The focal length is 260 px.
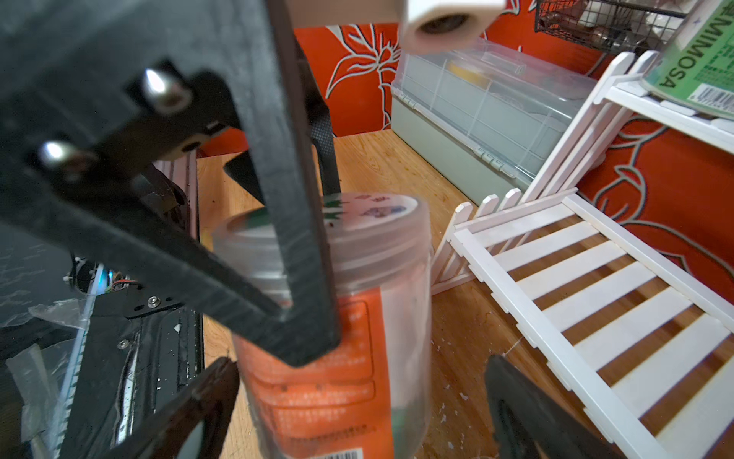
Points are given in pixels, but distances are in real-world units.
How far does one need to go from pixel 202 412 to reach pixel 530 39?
32.40 inches

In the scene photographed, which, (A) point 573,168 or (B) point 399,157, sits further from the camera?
(B) point 399,157

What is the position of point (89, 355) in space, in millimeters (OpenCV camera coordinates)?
(-308, 141, 293)

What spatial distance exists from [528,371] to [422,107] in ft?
1.595

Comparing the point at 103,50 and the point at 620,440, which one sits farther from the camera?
the point at 620,440

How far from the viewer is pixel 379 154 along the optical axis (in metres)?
0.640

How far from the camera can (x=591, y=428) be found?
290mm

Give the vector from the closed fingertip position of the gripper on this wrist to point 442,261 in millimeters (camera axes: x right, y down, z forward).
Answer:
(106, -6, 236)

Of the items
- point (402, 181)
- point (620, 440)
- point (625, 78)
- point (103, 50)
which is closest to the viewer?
point (103, 50)

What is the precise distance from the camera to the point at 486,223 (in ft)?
0.966

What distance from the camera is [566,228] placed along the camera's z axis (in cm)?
32.0

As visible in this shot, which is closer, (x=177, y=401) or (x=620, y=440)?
(x=177, y=401)

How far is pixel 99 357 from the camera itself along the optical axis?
0.292m

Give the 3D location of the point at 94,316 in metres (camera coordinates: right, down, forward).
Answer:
(-0.331, 0.108, 0.321)

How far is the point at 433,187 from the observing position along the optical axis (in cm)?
56.6

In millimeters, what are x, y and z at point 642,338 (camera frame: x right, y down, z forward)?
(253, 95, 229)

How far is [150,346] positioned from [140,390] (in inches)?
1.74

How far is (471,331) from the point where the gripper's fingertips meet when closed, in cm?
31.4

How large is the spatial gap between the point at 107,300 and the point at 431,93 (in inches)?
24.81

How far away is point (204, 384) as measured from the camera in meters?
0.078

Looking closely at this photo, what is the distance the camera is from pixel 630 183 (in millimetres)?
476

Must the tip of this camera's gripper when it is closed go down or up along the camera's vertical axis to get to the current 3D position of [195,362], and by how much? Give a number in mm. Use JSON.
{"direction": "down", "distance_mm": 100}

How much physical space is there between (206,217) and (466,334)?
1.478 feet

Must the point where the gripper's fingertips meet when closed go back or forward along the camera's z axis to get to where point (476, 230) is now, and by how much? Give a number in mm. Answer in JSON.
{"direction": "forward", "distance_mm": 197}

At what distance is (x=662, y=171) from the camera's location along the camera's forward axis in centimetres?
43.9

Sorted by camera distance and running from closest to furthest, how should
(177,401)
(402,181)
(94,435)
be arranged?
(177,401) < (94,435) < (402,181)

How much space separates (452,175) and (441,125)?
10.5 cm
